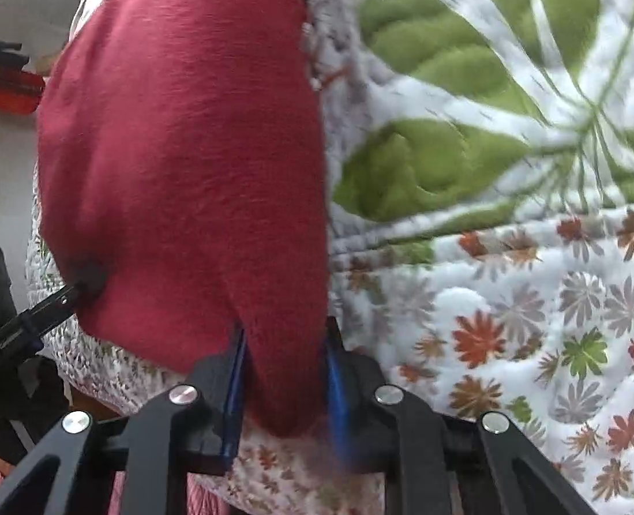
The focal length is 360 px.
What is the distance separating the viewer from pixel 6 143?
159.3 cm

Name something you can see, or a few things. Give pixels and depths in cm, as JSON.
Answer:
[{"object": "sweater", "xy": [193, 124], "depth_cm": 9.7}]

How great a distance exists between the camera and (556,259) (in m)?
0.072

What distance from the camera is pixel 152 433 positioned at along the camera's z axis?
0.207 feet

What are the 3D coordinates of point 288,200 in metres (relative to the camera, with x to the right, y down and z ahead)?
(-0.008, -0.016, 0.101)

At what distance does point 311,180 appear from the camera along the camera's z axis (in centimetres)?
10.6

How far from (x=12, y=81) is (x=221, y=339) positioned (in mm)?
2486

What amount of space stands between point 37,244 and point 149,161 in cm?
59.1

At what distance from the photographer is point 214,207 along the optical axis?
99mm

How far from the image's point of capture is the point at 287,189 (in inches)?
3.95

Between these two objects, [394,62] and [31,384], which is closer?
[394,62]

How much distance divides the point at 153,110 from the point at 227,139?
4.2 centimetres

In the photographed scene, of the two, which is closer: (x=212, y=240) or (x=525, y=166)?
(x=525, y=166)

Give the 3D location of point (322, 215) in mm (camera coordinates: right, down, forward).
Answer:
(2, -13, 109)

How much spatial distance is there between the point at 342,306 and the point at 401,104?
2.74 inches

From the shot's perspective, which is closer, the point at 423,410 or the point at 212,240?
the point at 423,410

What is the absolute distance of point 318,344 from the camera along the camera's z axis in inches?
4.13

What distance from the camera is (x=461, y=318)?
0.277 feet
